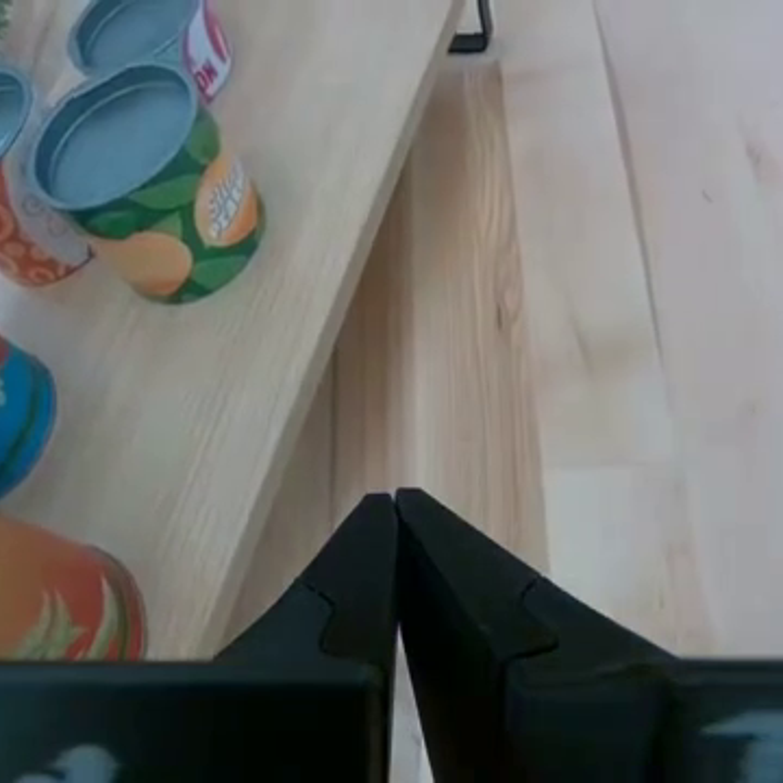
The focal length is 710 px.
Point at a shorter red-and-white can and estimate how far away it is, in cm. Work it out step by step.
Position in the image: (131, 31)
Endpoints: (70, 51), (231, 51)
Size in pixels = 231 - 70 = 161 px
Real size ~ 6.8 cm
Depth = focal length * real size / size in pixels = 710 * 6.8 / 161 = 30.0 cm
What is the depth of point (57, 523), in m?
0.240
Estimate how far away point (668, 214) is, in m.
0.265
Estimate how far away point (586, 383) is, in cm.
24.8
